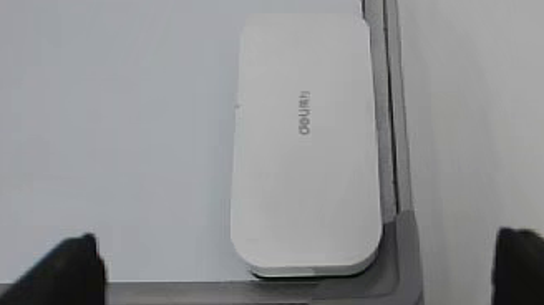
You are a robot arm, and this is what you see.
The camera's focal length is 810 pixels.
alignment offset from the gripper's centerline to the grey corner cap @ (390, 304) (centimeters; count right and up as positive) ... [4.1, -12.9]
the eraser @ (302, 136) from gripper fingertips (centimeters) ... 22.5
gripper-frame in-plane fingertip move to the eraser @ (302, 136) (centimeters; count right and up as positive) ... [0.7, -7.8]
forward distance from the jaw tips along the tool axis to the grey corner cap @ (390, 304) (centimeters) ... 16.2
